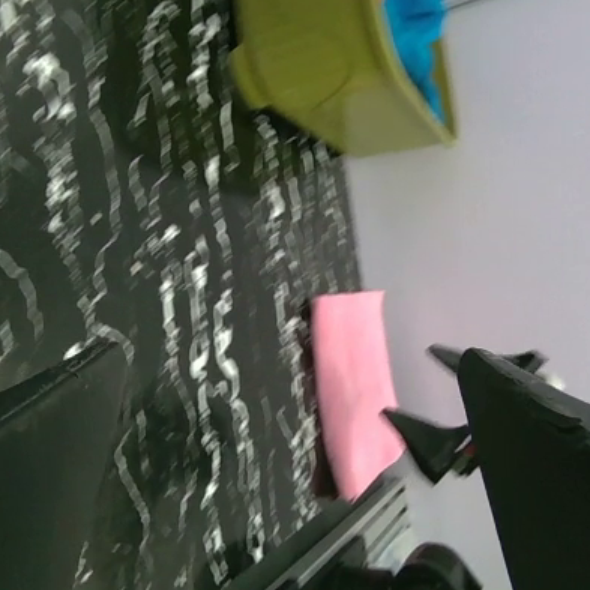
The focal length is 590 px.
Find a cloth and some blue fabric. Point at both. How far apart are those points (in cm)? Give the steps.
Cloth: at (352, 365), depth ≈ 74.5 cm
Blue fabric: at (412, 5), depth ≈ 71.1 cm
Gap across the image ≈ 45.0 cm
Depth gap = 74.5 − 71.1 = 3.4 cm
Straight-line distance = √(gap across the image² + depth gap²) = √(45.0² + 3.4²) = 45.1 cm
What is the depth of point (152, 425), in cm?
42.3
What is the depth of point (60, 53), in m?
0.40
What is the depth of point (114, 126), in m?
0.43
